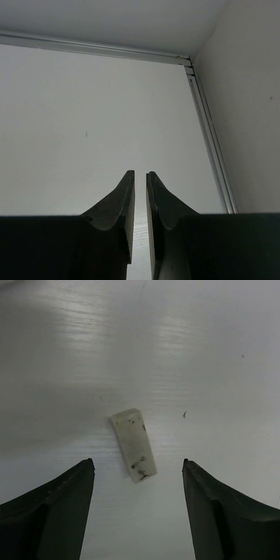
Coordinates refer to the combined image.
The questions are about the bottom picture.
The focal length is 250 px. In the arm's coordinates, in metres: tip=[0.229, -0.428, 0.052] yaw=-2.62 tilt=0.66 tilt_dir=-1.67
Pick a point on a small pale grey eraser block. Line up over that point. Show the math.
Small pale grey eraser block: at (133, 445)
Spot straight below the gripper: (120, 446)
Error right in the image ≈ 0.010 m
Error up in the image ≈ 0.000 m
Image right, in the arm's axes = (cos(yaw), sin(yaw)) = (cos(-2.62), sin(-2.62)) = (-0.867, -0.498)
Image up, in the arm's axes = (-sin(yaw), cos(yaw)) = (0.498, -0.867)
Move = error right × image right + error up × image up = 0.010 × (-0.867, -0.498) + 0.000 × (0.498, -0.867) = (-0.009, -0.005) m
Target = tip + move = (0.229, -0.428) + (-0.009, -0.005) = (0.220, -0.433) m
Distance to move = √((-0.009)² + (-0.005)²) = 0.010 m
Lined up already (within 0.02 m)? 0.010 < 0.02, so yes
